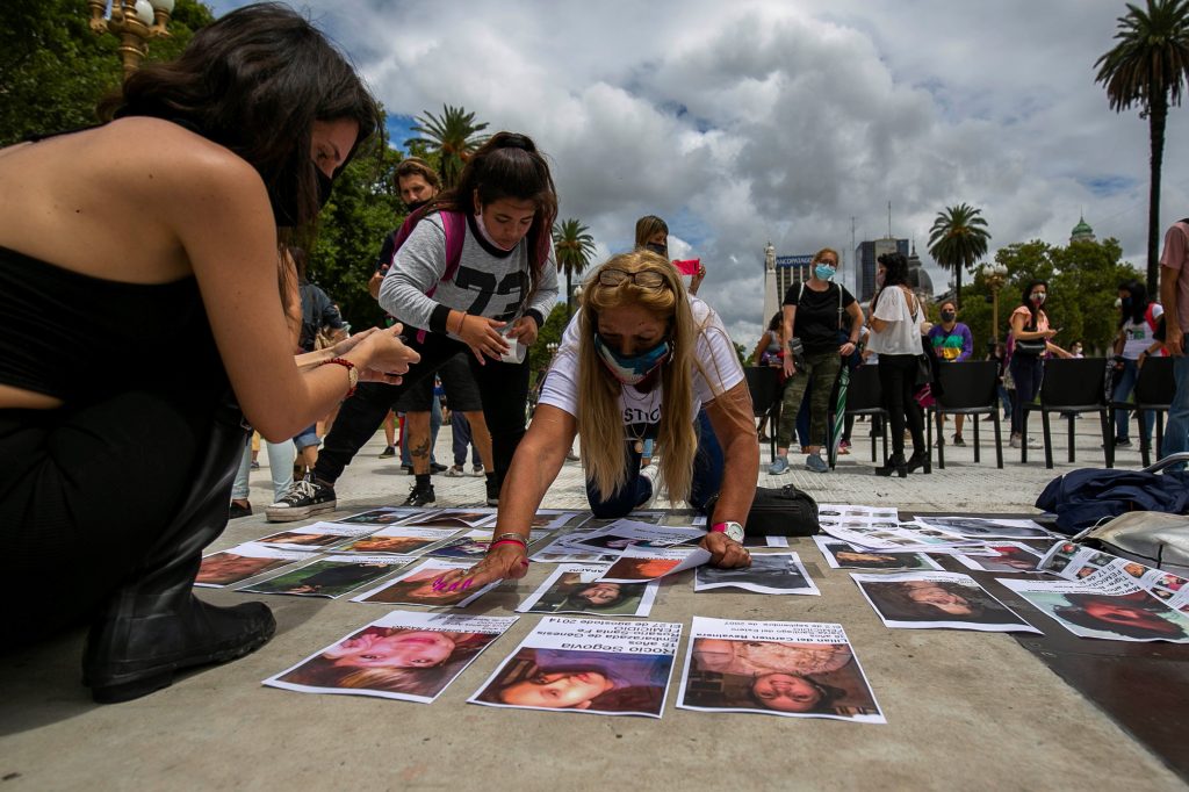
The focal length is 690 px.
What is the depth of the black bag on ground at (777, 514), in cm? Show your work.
Edge pixels: (749, 512), (819, 512)
Real span ≈ 27.8 cm
Span in pixels = 819 − 749 = 70 px
Distance = focal length × real span ÷ span in pixels = 690 × 27.8 ÷ 70 = 274.0 cm
